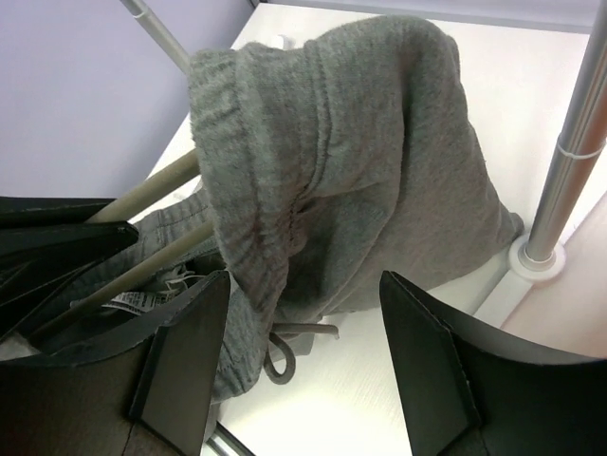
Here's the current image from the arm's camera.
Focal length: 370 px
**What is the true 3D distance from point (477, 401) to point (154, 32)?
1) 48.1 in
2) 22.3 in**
2)

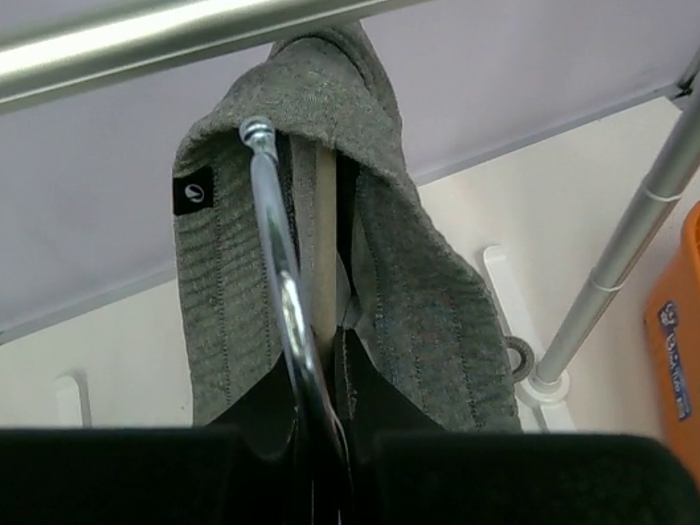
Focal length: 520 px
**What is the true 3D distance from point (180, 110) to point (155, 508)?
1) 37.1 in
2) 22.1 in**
2)

